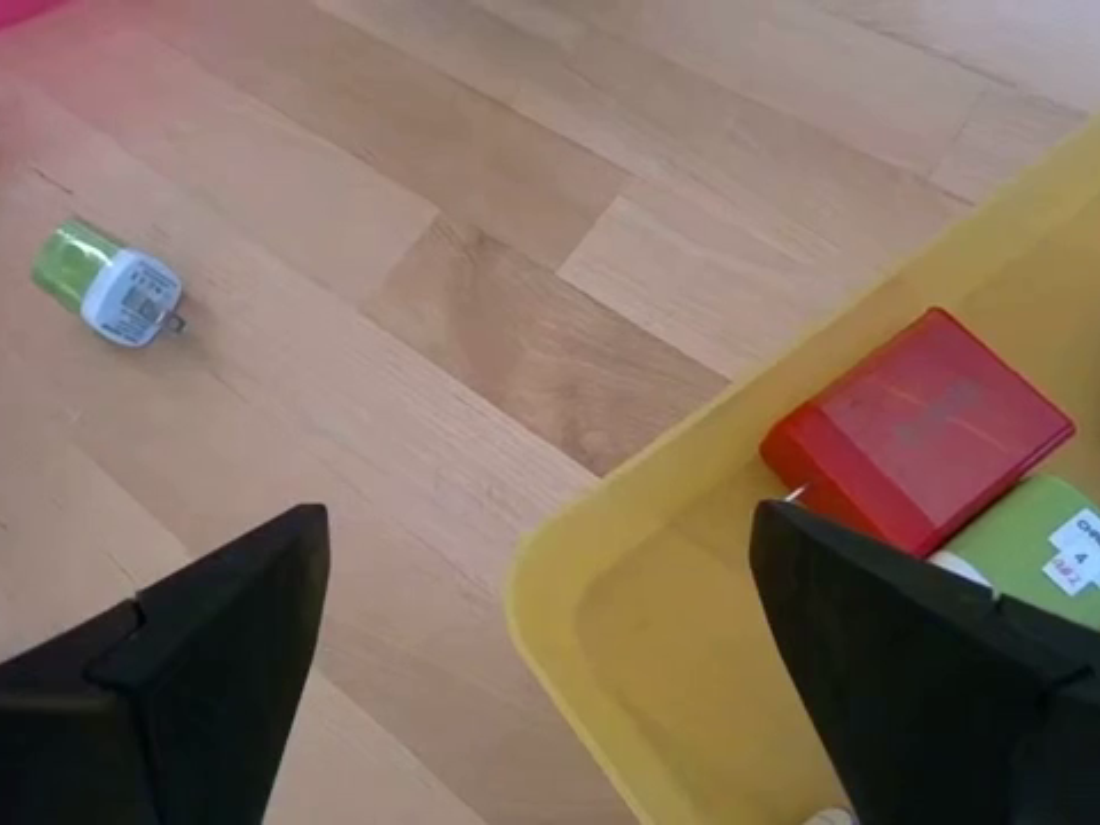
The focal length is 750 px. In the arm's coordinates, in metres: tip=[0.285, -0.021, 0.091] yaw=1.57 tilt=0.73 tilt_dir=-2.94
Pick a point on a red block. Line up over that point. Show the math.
Red block: pixel (920, 431)
Going straight down, the gripper lands at: (588, 611)
Gap right in the image ~ 0.084 m
Gap up in the image ~ 0.039 m
Image right, in the arm's axes = (cos(yaw), sin(yaw)) = (cos(1.57), sin(1.57)) = (0.001, 1.000)
Image up, in the arm's axes = (-sin(yaw), cos(yaw)) = (-1.000, 0.001)
Move = gap right * image right + gap up * image up = 0.084 * (0.001, 1.000) + 0.039 * (-1.000, 0.001) = (-0.039, 0.084) m
Target = tip + move = (0.285, -0.021) + (-0.039, 0.084) = (0.246, 0.063) m
Length of the move = sqrt((-0.039)**2 + 0.084**2) = 0.093 m
Lined up to begin with (within 0.02 m)? 0.093 >= 0.02, so no
